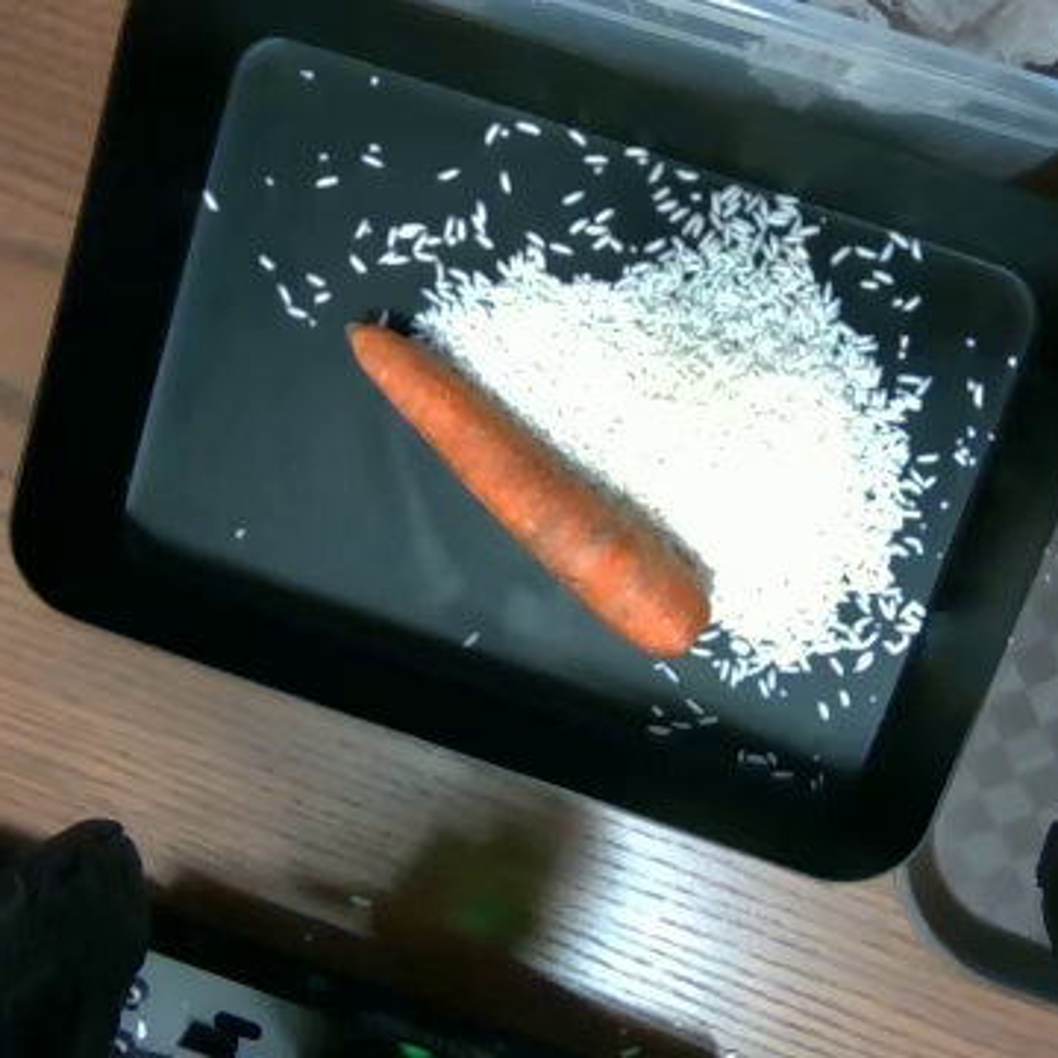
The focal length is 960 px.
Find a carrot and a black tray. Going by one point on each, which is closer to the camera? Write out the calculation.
Carrot: at (595, 545), depth ≈ 26.6 cm
Black tray: at (280, 454), depth ≈ 29.7 cm
Compare the depths: 26.6 < 29.7
Closer: carrot
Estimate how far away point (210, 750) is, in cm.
31.5
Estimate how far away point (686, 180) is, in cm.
27.5
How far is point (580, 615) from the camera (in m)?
0.295
